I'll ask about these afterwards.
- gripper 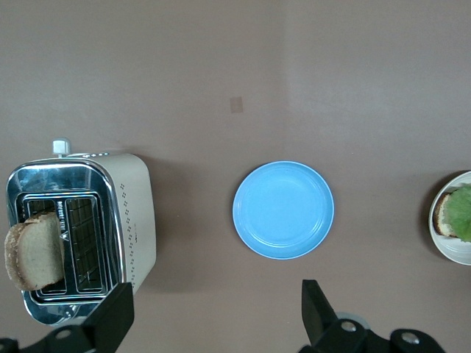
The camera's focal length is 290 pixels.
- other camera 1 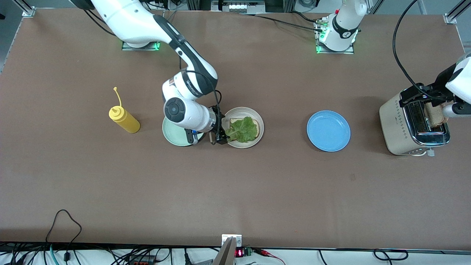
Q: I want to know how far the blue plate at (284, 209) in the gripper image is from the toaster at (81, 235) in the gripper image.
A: Approx. 359 millimetres
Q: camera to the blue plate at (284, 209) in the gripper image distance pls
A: Approx. 574 millimetres
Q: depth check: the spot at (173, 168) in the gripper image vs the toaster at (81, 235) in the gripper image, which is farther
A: The spot at (173, 168) in the gripper image
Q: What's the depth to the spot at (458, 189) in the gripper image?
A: Approx. 559 millimetres
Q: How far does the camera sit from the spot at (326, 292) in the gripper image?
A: Approx. 607 millimetres
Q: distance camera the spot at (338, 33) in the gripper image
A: Approx. 531 millimetres
